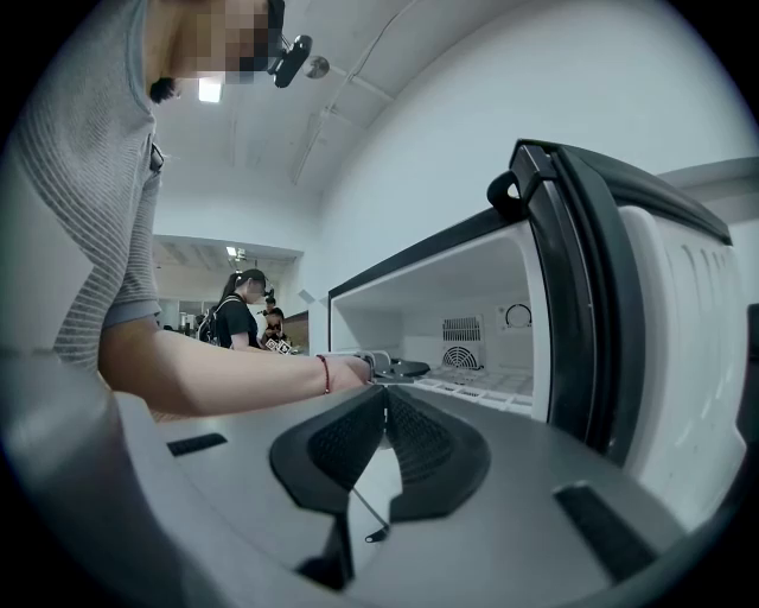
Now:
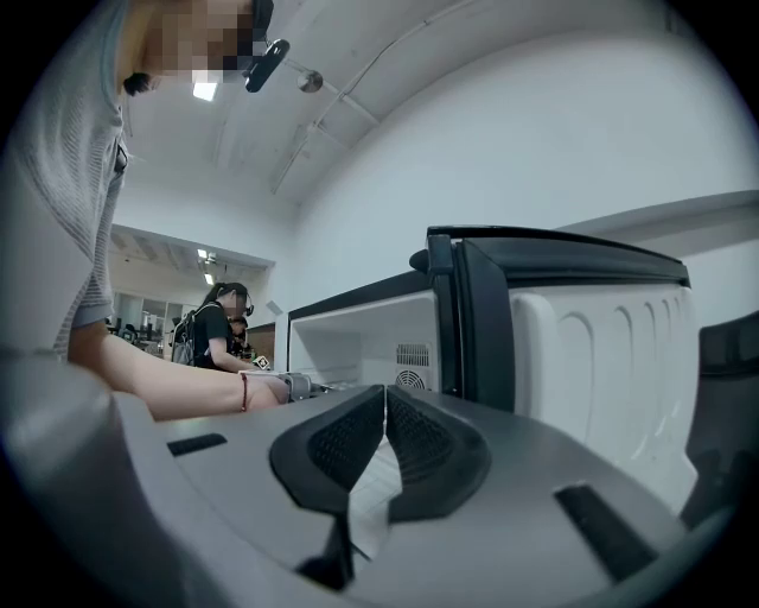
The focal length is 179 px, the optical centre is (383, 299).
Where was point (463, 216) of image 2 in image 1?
hidden
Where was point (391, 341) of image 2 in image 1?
[436, 317]
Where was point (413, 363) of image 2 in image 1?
[462, 339]
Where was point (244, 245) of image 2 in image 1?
[272, 238]
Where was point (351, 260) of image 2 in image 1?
[381, 240]
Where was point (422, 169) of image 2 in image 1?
[447, 138]
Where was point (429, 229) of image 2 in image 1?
[520, 141]
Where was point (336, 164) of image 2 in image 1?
[354, 147]
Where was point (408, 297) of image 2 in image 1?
[479, 241]
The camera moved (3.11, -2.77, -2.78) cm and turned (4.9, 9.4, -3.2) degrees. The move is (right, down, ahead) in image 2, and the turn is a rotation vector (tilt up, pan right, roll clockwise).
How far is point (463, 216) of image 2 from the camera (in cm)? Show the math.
Match in image 1: hidden, so can't triangulate
Depth ~ 65.0 cm
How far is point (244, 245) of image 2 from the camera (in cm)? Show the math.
Match in image 1: (272, 238)
Lens distortion: too large to triangulate
Depth ~ 172.1 cm
